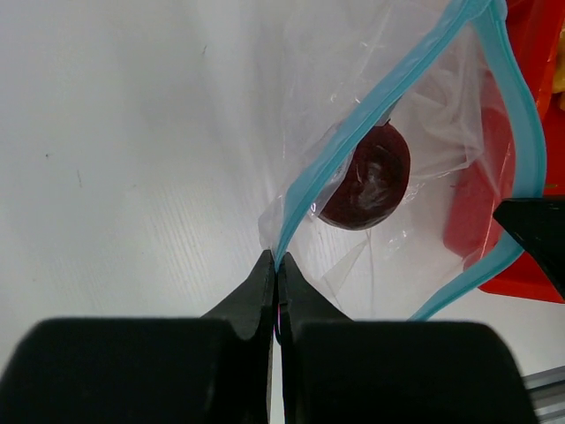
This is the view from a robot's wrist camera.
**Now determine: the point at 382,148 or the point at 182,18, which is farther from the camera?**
The point at 182,18, it's more distant.

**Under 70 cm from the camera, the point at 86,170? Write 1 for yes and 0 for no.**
1

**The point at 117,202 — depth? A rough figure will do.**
Estimated at 30 cm.

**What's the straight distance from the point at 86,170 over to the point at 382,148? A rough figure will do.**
Straight line: 25 cm.

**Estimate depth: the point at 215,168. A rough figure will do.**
31 cm.

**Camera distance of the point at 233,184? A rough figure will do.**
Approximately 31 cm.

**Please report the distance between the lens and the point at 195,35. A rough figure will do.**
Depth: 29 cm.

